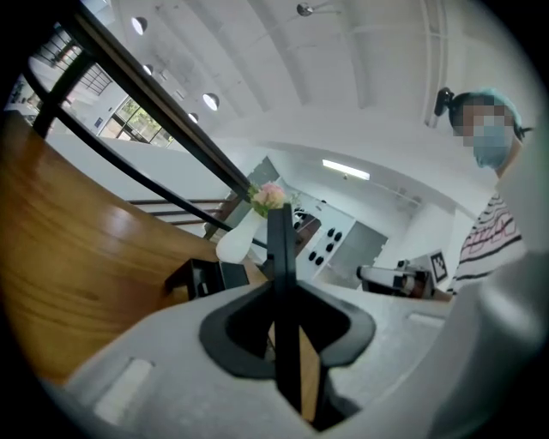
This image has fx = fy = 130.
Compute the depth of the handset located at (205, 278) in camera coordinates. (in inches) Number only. 7.0
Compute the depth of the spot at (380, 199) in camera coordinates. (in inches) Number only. 115.2
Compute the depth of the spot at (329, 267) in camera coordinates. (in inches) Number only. 115.5
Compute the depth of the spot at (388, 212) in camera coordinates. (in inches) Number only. 108.5
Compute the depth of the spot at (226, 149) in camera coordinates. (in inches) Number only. 144.2
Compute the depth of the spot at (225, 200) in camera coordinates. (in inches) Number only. 89.2
